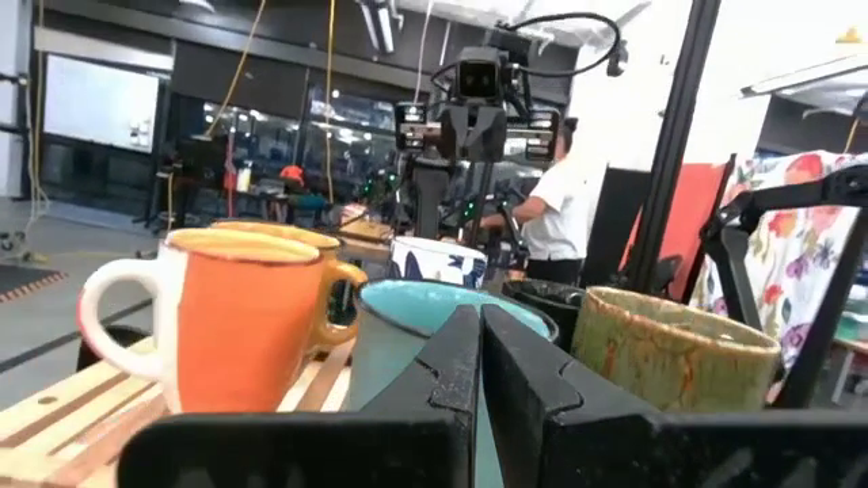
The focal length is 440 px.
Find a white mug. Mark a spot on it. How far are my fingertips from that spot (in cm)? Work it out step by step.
Where the fingertips would meet: at (479, 324), depth ≈ 11.0 cm
White mug: at (423, 258), depth ≈ 36.8 cm
Forward = object depth - fingertip depth = 36.8 - 11.0 = 25.8 cm
Right of the fingertips ≈ -2.2 cm
Down from the fingertips ≈ -1.0 cm
Straight-line distance = √(forward² + right² + down²) = √(25.8² + (-2.2)² + (-1.0)²) = 25.9 cm
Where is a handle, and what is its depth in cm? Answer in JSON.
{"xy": [125, 270], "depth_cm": 21.5}
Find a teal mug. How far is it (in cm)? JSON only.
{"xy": [414, 298], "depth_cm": 29.0}
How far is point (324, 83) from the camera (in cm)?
473.4
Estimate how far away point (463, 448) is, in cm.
3.7
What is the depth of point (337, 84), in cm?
475.5
